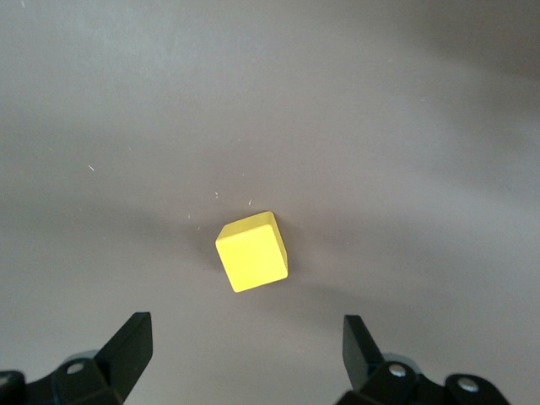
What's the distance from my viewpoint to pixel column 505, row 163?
Looks like 29.7 cm.
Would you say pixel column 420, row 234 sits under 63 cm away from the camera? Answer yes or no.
Yes
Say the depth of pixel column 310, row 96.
28.8 cm from the camera.
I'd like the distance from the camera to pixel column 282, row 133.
It's roughly 29.6 cm from the lens.
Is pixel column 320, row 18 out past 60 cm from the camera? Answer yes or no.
No
